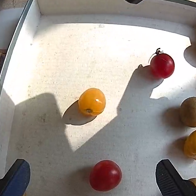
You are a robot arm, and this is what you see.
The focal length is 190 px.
Any idea how wide the red tomato @ 105,175 is in inches? Round it. Answer in JSON.
Answer: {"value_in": 1}
